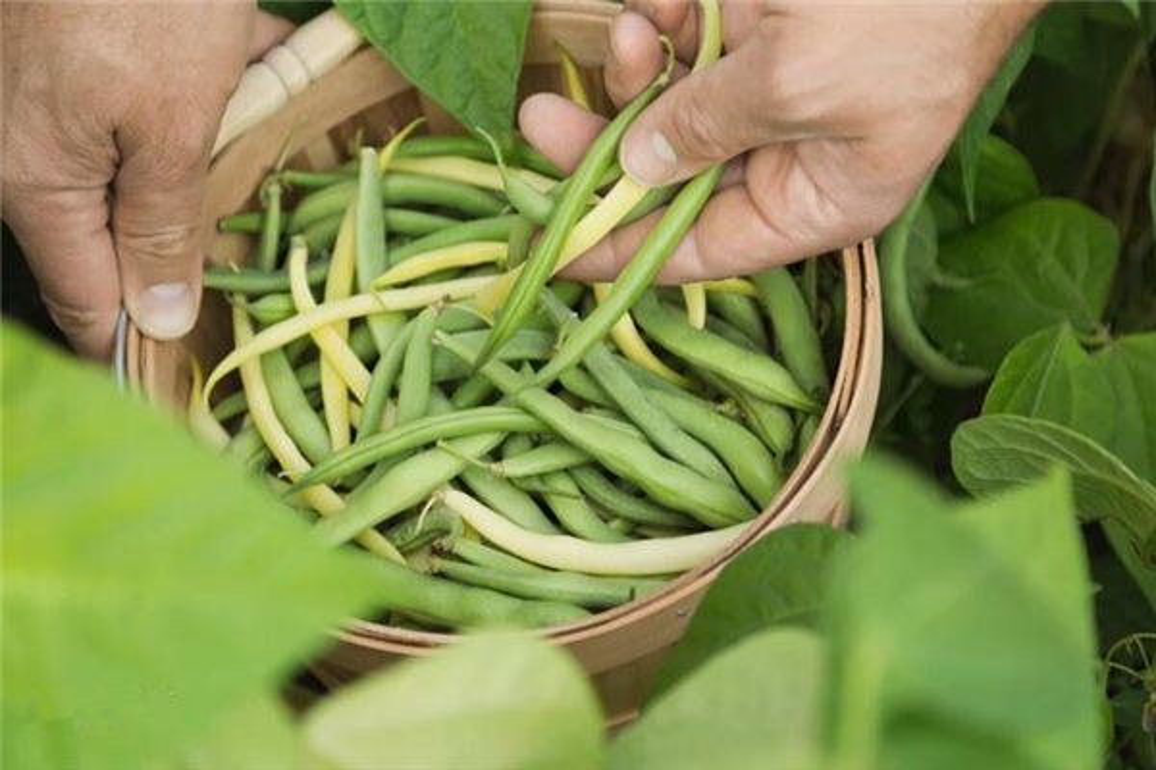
The Euclidean distance from the green bean located at (619, 451) to the green leaf located at (758, 595) measures 10 inches.
Comparing the green leaf located at (758, 595) with the green bean located at (619, 451) by longest dimension, the larger is the green bean.
Looking at the green bean located at (619, 451) and the green leaf located at (758, 595), the one further back is the green bean.
